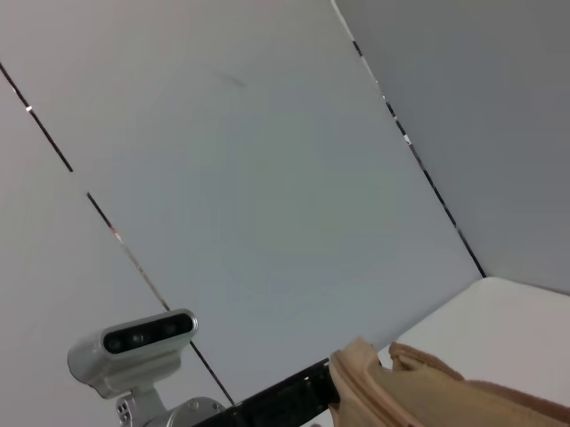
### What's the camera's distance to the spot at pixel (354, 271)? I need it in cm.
The camera is 75.9 centimetres from the spot at pixel (354, 271).

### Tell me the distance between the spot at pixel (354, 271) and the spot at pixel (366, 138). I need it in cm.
roughly 18.8 centimetres

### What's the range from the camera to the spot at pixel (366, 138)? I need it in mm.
752 millimetres from the camera.

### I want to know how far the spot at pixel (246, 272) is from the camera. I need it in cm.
Roughly 72.9 centimetres.

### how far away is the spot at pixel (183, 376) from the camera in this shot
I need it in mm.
Roughly 724 millimetres.

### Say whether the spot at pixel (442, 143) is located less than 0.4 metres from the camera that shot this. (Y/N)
N

